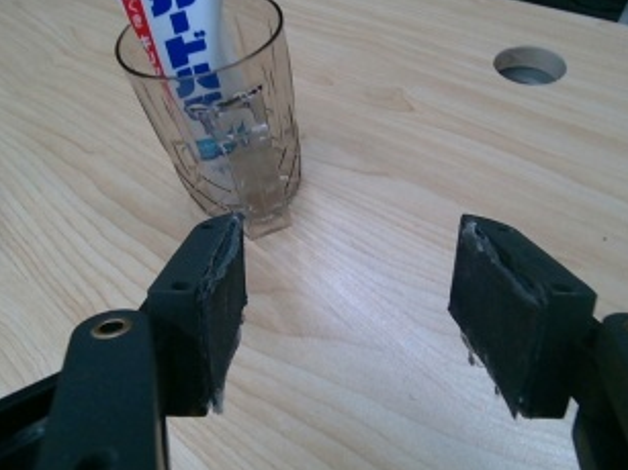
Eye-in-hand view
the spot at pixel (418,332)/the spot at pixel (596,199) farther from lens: the spot at pixel (596,199)
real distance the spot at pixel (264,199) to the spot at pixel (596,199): 7 inches
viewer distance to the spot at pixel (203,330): 3 inches
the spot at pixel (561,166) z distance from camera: 10 inches
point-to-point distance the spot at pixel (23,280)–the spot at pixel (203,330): 9 inches
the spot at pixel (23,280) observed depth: 10 inches
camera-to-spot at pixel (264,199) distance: 9 inches
